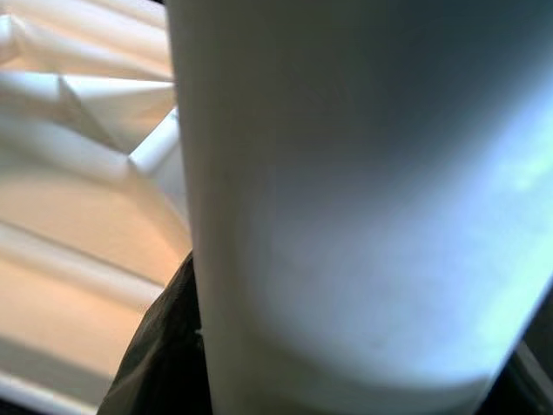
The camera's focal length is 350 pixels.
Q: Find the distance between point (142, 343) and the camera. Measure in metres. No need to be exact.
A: 0.06
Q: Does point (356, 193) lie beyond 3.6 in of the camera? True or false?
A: false
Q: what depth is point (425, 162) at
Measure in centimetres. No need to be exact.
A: 4
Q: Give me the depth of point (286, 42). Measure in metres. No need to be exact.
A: 0.04
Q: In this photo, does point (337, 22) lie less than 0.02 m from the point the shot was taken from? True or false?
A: false
